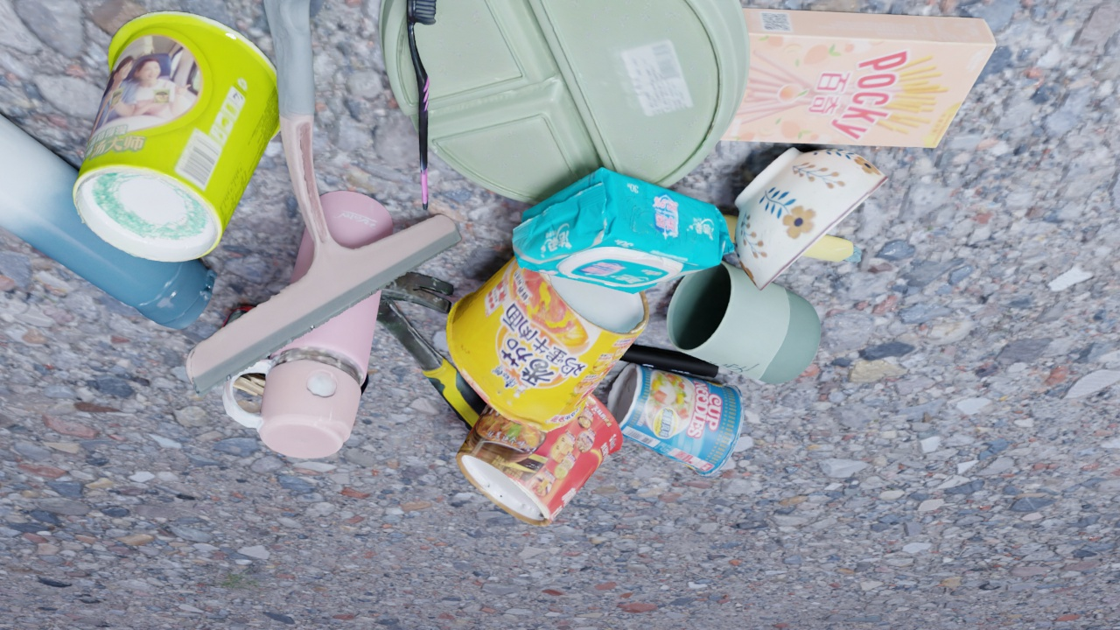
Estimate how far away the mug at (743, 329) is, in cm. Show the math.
Edge pixels: (672, 295), (816, 353)
True span across the view ≈ 13.3 cm
Span in the image = sqrt((816 - 672)^2 + (353 - 295)^2) = 155 px
Focal length ≈ 800 px
Distance = focal length * true span / span in the image = 800 * 13.3 / 155 = 68.6 cm
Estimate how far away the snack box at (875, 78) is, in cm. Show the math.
Edge pixels: (748, 35), (995, 45)
True span across the view ≈ 15.7 cm
Span in the image = sqrt((995 - 748)^2 + (45 - 35)^2) = 247 px
Distance = focal length * true span / span in the image = 800 * 15.7 / 247 = 50.9 cm
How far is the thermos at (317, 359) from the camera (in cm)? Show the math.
Edge pixels: (384, 207), (267, 447)
True span across the view ≈ 19.0 cm
Span in the image = sqrt((384 - 267)^2 + (447 - 207)^2) = 267 px
Distance = focal length * true span / span in the image = 800 * 19.0 / 267 = 56.9 cm
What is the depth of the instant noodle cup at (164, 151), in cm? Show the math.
Edge pixels: (211, 18), (149, 258)
True span across the view ≈ 15.3 cm
Span in the image = sqrt((211 - 149)^2 + (258 - 18)^2) = 248 px
Distance = focal length * true span / span in the image = 800 * 15.3 / 248 = 49.4 cm
